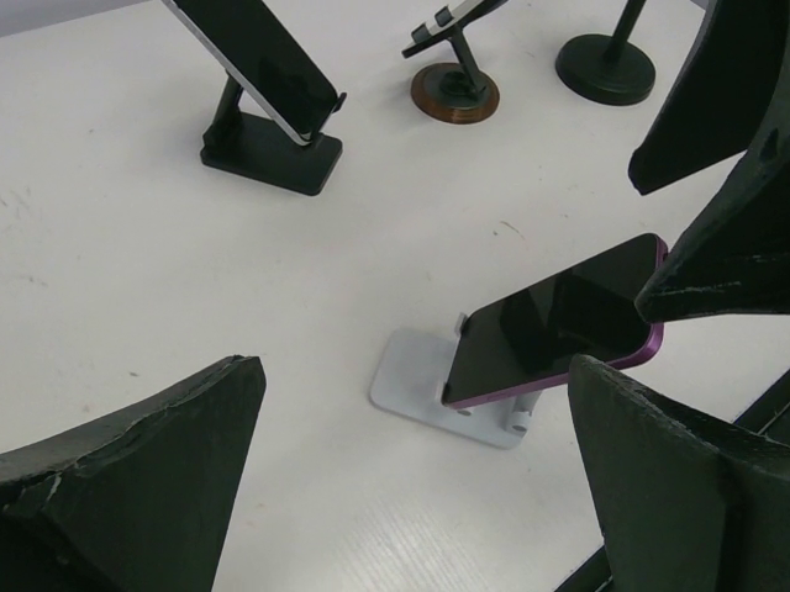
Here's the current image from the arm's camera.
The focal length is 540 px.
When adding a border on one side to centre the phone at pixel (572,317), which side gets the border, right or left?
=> right
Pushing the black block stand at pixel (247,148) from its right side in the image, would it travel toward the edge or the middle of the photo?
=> the edge
